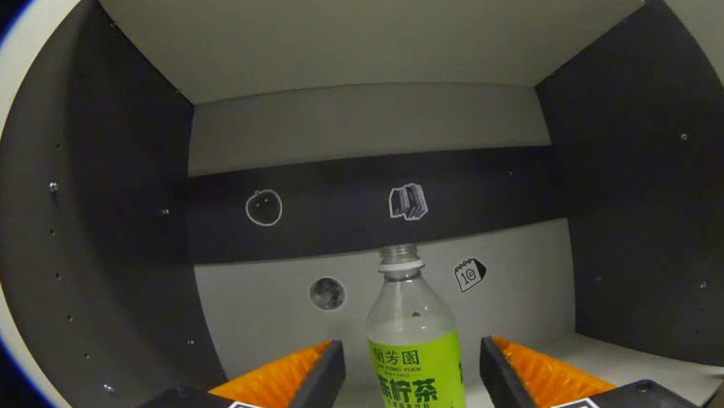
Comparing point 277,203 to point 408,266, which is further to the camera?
point 277,203

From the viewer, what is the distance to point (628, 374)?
0.601 feet

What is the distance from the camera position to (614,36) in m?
0.199

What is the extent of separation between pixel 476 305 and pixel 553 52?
38.3 centimetres

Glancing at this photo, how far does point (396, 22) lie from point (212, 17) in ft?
0.581

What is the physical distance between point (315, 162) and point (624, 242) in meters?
0.383

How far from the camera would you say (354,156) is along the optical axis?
13.75 inches

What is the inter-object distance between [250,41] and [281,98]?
111 millimetres

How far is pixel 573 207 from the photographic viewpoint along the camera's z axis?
0.345 m

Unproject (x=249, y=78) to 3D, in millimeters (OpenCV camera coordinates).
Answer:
(-142, -168, 320)

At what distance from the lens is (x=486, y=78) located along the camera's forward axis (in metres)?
0.363

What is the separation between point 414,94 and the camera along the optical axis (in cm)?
36.6

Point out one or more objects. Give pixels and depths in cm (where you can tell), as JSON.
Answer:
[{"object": "cabinet", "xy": [90, 252]}, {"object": "uncapped bottle", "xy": [416, 370], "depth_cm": 16.2}]

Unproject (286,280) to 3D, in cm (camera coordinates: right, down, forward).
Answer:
(-8.8, 9.8, 32.8)

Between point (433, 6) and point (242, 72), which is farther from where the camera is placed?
point (242, 72)

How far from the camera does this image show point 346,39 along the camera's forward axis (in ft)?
0.885

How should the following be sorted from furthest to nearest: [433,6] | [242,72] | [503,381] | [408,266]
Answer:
[242,72]
[433,6]
[408,266]
[503,381]

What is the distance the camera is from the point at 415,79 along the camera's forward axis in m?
0.364
